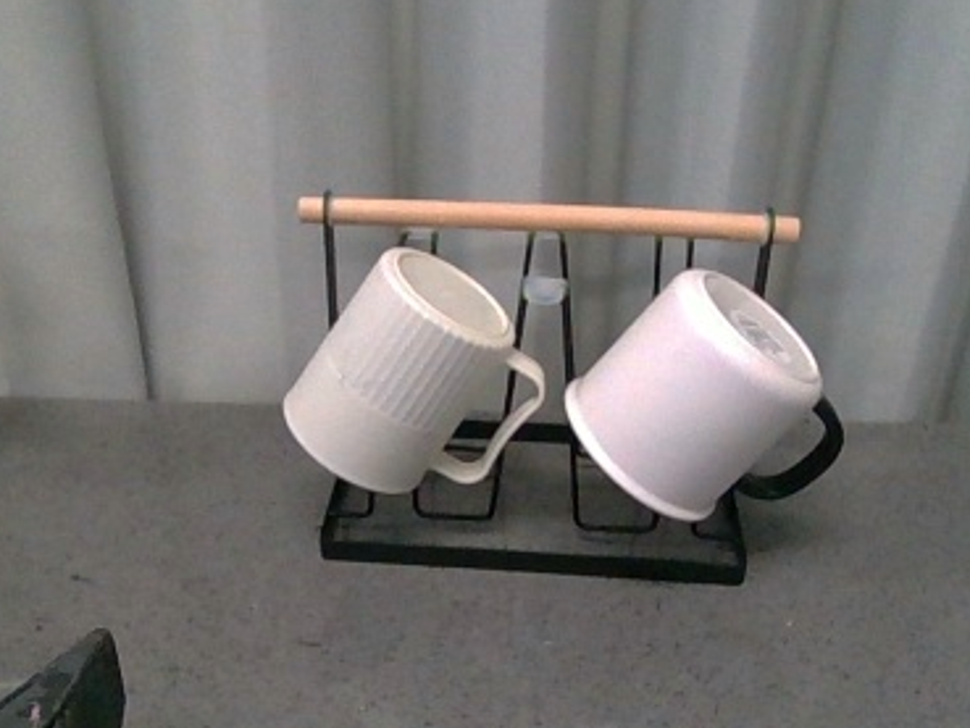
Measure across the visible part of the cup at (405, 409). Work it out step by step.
Real size: about 11.3 cm
Edges: (355, 482), (487, 292)
Size in pixels = sqrt((487 - 355)^2 + (482 - 292)^2) = 231 px
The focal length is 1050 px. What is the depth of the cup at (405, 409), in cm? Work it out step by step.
Depth = focal length * real size / size in pixels = 1050 * 11.3 / 231 = 51.4 cm
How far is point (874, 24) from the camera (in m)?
0.599
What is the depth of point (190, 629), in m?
0.513
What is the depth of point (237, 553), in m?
0.564
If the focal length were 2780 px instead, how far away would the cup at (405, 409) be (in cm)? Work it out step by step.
Depth = focal length * real size / size in pixels = 2780 * 11.3 / 231 = 136.0 cm
